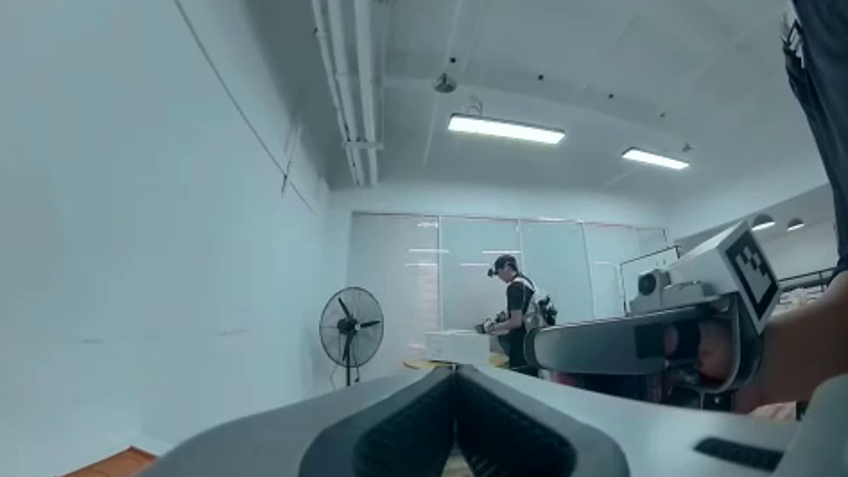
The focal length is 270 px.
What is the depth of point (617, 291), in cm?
362.7
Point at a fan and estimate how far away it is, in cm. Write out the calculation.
Location: (352, 321)
Edge pixels: (325, 350), (381, 311)
Size in pixels = sqrt((381 - 325)**2 + (350 - 311)**2) = 68 px
True size ~ 68.7 cm
Depth = focal length * true size / size in pixels = 270 * 68.7 / 68 = 272.8 cm
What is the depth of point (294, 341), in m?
1.982
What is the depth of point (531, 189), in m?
3.727
